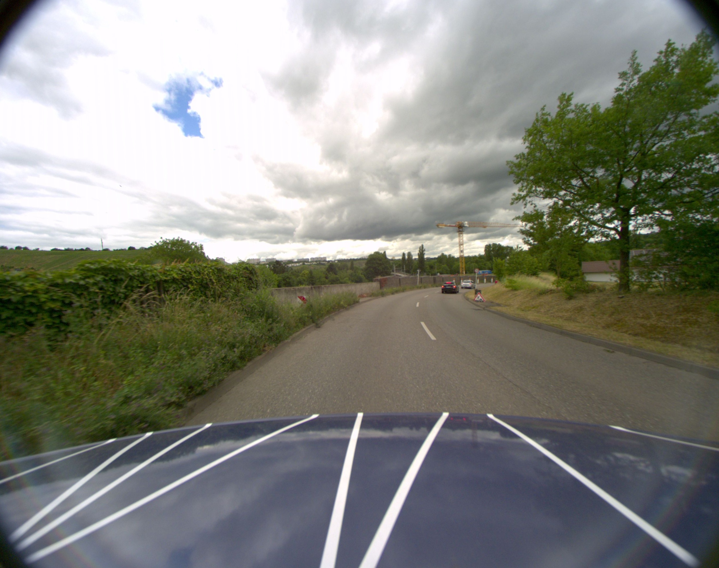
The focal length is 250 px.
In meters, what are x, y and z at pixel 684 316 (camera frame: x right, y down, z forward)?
(8.10, 0.75, 6.31)

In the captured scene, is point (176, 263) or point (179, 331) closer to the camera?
point (179, 331)

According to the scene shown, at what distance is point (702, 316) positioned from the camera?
19.7ft

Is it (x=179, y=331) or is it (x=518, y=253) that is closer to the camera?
(x=179, y=331)

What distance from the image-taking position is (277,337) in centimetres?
574

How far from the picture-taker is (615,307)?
833 cm

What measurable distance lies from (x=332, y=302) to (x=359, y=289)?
1161 centimetres

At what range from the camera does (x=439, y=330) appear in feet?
30.1

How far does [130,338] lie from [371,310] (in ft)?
41.8

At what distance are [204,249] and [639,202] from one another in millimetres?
71724

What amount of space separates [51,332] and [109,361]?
33.0 inches

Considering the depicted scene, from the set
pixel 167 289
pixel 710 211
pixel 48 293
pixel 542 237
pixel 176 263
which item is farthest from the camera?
pixel 176 263

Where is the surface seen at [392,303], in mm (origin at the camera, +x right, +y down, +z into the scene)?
(2529, 1307, 20136)

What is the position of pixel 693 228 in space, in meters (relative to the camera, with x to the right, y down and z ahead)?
(8.71, -1.53, 6.62)

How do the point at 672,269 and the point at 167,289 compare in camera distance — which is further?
the point at 672,269

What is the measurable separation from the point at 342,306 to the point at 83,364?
10.5m

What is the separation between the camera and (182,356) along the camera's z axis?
341 centimetres

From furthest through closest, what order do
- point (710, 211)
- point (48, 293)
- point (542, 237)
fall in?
point (542, 237), point (710, 211), point (48, 293)

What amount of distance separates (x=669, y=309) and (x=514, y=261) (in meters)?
24.5

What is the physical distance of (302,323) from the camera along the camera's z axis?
26.4 feet

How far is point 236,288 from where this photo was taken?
6.59m

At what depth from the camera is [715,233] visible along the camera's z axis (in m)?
6.17

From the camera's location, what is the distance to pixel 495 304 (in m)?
17.3
